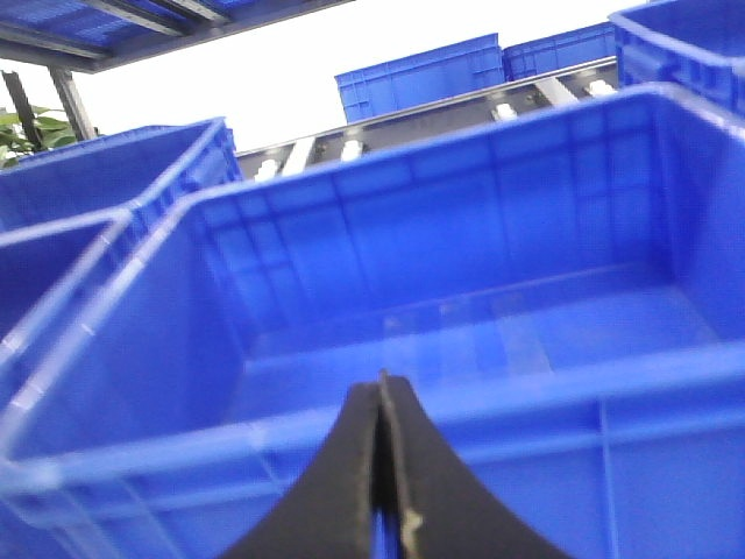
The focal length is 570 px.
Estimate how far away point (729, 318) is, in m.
0.405
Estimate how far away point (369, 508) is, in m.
0.073
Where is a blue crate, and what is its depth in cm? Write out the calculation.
Position in the image: (467, 66)
Opposite edges: (341, 99), (501, 57)
Size in the image = √((501 - 341)² + (99 - 57)²) = 165 px
Real size ≈ 41.9 cm
Distance = focal length · real size / size in the image = 570 · 41.9 / 165 = 144.7 cm
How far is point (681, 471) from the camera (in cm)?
24.0
